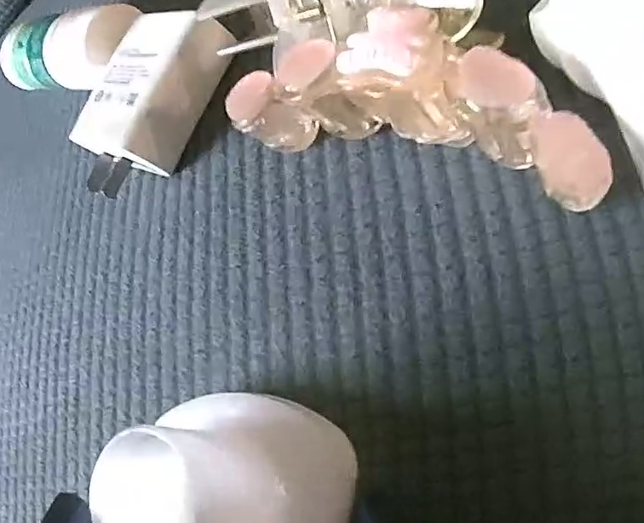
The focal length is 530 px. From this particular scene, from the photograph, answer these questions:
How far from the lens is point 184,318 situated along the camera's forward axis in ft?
0.511

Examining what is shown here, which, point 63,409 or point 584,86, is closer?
point 584,86

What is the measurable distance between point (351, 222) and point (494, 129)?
0.049 m

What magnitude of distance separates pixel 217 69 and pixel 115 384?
11.5 cm

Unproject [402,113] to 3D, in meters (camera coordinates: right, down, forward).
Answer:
(0.020, -0.036, 0.123)

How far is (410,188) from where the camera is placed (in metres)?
0.136

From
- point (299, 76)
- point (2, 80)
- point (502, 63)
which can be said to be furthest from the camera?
point (2, 80)

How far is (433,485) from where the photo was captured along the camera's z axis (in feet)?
0.362

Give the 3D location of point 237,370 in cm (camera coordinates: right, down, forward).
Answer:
(-2.3, 3.0, 14.2)

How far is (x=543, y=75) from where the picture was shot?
12.8 centimetres

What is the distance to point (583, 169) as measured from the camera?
0.097 meters

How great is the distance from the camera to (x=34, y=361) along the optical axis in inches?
7.32

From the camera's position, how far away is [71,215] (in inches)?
7.88

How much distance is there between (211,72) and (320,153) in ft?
0.179

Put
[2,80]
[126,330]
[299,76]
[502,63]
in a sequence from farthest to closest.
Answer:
1. [2,80]
2. [126,330]
3. [299,76]
4. [502,63]

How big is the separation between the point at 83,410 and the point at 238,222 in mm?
86

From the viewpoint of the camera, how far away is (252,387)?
138 millimetres

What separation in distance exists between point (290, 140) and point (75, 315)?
105mm

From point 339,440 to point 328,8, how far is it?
0.358 feet

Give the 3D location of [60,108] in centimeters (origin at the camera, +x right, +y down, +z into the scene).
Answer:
(-12.6, -8.3, 23.4)

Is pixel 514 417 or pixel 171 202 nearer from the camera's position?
pixel 514 417

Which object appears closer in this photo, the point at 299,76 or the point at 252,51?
the point at 299,76

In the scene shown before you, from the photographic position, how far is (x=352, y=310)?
133 mm
